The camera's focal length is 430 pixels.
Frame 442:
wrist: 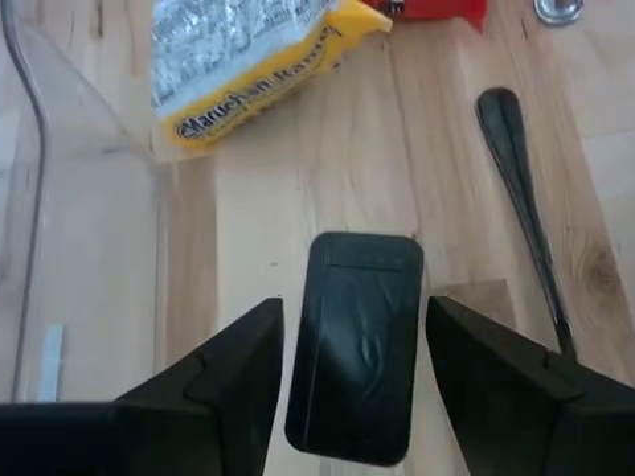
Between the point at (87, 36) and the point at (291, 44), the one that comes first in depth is the point at (291, 44).
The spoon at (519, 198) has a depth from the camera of 19.0 cm.
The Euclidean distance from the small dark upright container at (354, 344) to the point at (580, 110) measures 16.8 cm.
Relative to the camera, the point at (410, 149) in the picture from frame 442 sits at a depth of 20.9 cm.
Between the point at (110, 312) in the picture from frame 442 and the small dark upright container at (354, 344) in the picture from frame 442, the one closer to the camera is the small dark upright container at (354, 344) in the picture from frame 442.
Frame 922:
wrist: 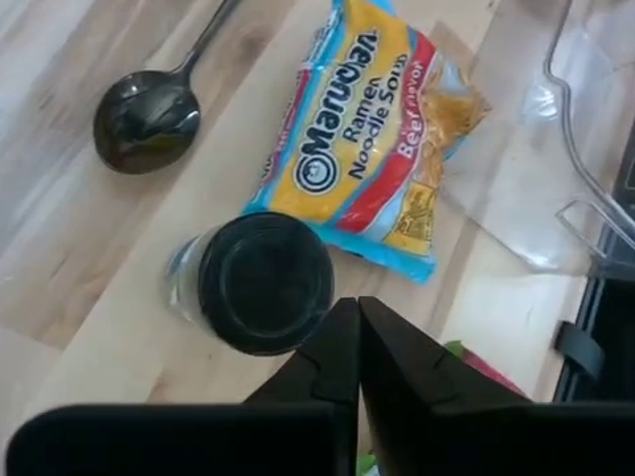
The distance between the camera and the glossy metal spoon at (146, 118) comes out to 19.0 cm.
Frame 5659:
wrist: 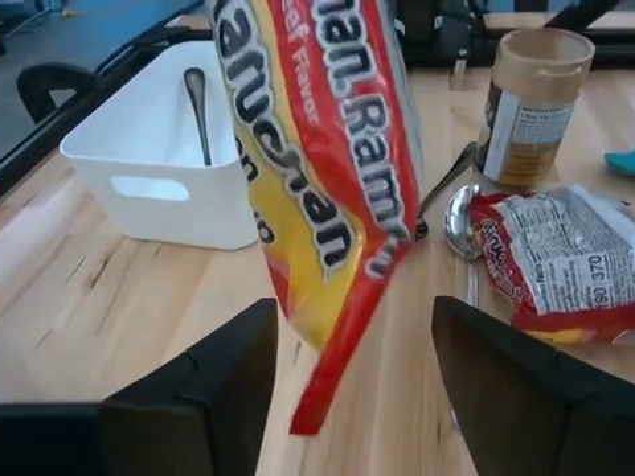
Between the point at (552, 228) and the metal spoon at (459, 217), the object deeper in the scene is the metal spoon at (459, 217).
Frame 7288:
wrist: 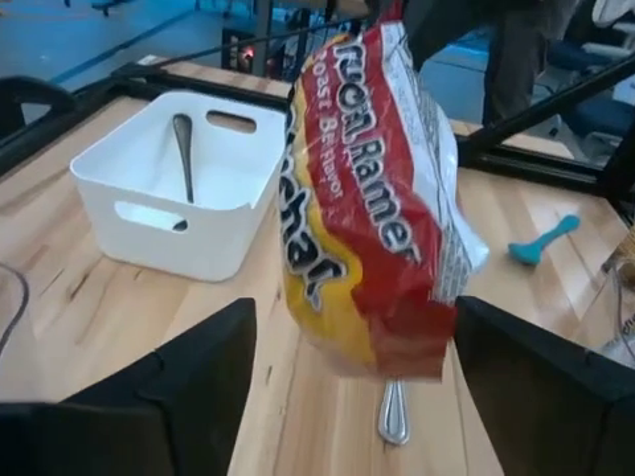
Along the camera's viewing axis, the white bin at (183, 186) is 45.6 cm out.
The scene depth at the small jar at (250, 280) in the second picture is 12.8 cm.
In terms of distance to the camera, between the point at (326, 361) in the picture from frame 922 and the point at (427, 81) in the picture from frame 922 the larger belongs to the point at (427, 81) in the picture from frame 922.
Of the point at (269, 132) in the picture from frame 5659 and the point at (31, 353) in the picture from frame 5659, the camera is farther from the point at (31, 353) in the picture from frame 5659.
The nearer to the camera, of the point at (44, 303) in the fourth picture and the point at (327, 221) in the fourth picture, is the point at (327, 221) in the fourth picture.
